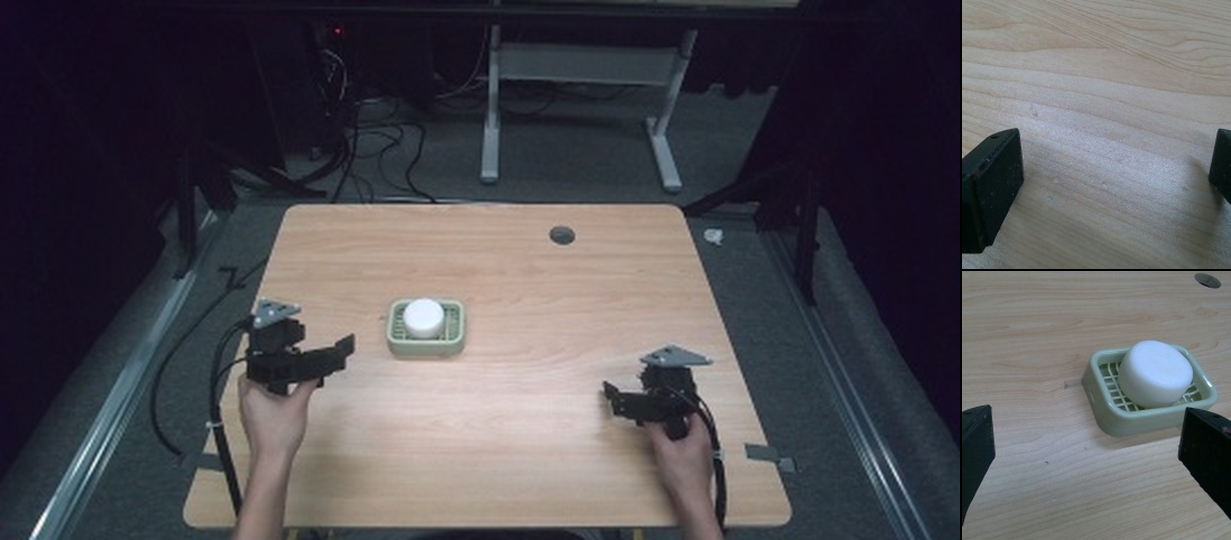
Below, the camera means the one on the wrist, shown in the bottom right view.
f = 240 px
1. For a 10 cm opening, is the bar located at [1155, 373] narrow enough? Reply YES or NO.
YES.
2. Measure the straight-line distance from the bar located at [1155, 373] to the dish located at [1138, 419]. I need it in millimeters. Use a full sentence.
The real-world distance between the bar located at [1155, 373] and the dish located at [1138, 419] is approximately 44 mm.
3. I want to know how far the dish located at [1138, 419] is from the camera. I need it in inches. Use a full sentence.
From the lens, the dish located at [1138, 419] is about 8.5 in away.
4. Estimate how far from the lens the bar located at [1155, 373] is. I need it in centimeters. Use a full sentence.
The camera is separated from the bar located at [1155, 373] by 21.7 cm.
